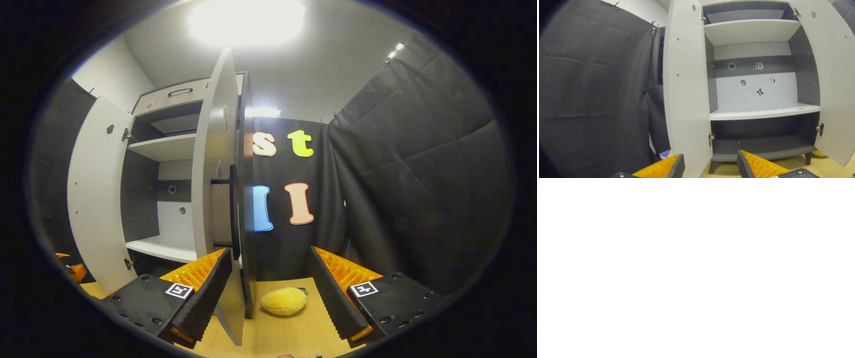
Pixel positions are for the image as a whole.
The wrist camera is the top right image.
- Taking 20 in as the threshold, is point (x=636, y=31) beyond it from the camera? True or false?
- true
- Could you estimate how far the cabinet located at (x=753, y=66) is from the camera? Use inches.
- 27.2 in
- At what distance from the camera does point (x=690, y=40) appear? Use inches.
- 14.6 in
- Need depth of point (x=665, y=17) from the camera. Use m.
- 2.061 m
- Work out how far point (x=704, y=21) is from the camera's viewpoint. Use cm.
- 54.4 cm
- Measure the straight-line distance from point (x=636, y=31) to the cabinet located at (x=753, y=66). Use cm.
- 118.9 cm
